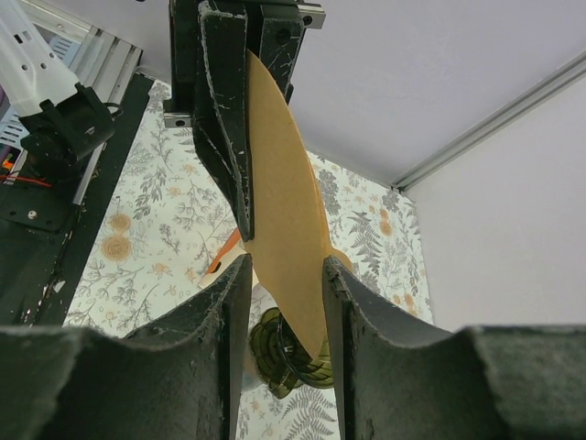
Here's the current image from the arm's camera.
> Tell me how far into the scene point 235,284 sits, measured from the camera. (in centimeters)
~11.0 cm
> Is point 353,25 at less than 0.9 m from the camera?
Yep
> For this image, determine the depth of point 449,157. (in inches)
~35.4 in
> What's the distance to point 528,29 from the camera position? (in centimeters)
~63.7 cm
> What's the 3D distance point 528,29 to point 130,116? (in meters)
~0.725 m
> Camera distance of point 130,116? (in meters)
~0.623 m
